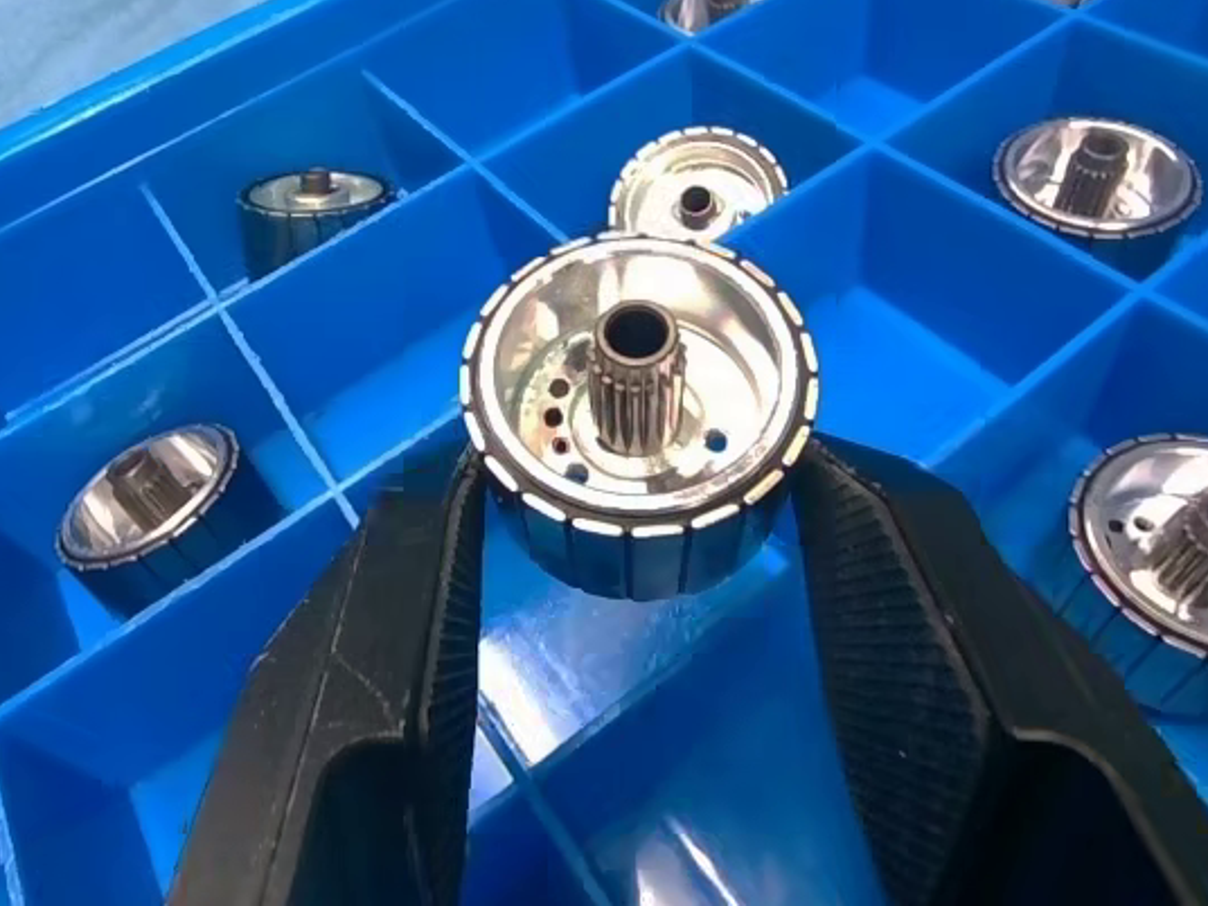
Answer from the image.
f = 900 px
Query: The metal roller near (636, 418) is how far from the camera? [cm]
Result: 9.0 centimeters.
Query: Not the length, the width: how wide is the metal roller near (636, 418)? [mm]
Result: 35 millimeters.
